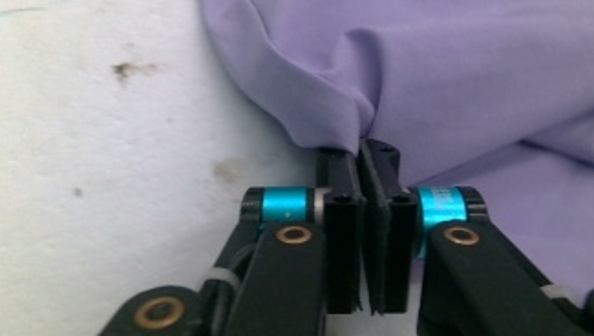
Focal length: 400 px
I need to know which of point column 79, row 55 and point column 192, row 283 is farther from the camera. Use a full sentence. Depth comparison of point column 79, row 55 and point column 192, row 283: the farther is point column 79, row 55.
At what distance from the camera does the shorts at column 523, row 61 appear? Report lengths in cm. Use a full sentence. The camera's distance to the shorts at column 523, row 61 comes out to 10.9 cm.
In this picture, how far from the camera is point column 48, row 210? Report lengths in cm. Use a full sentence. The image puts point column 48, row 210 at a depth of 10.6 cm.
Report the depth value at point column 17, row 42. Report lengths in cm. Use a full sentence. Point column 17, row 42 has a depth from the camera of 13.3 cm.
